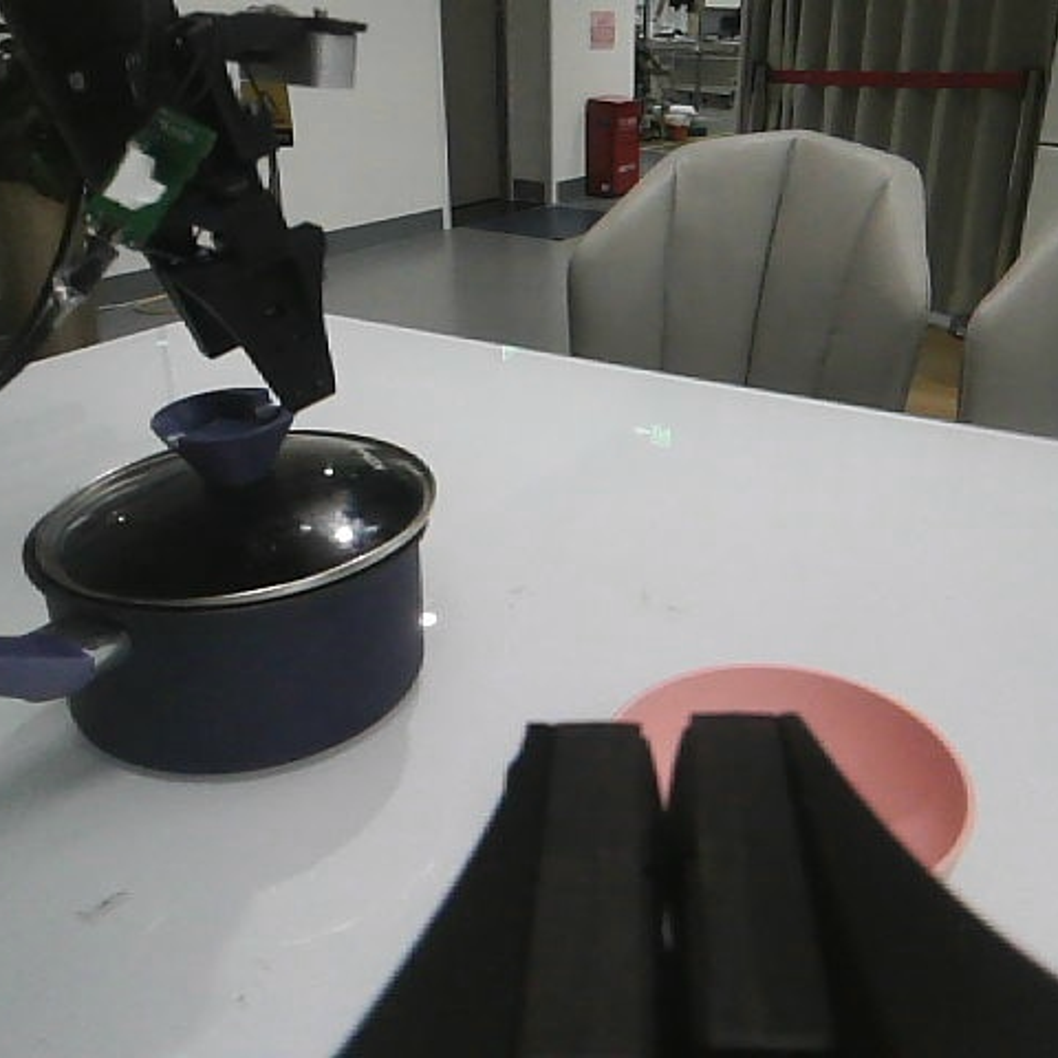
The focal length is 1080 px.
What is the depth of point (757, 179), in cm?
143.7
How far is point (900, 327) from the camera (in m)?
1.268
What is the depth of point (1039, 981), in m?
0.072
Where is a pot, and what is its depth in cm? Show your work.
Location: (228, 583)
Edge pixels: (44, 518), (419, 660)
Apparent size = √((419 − 44)² + (660 − 518)²) = 401 px
Actual size ≈ 17.3 cm
Depth = focal length × actual size / apparent size = 1080 × 17.3 / 401 = 46.6 cm
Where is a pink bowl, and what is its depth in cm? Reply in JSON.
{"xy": [898, 761], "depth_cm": 43.3}
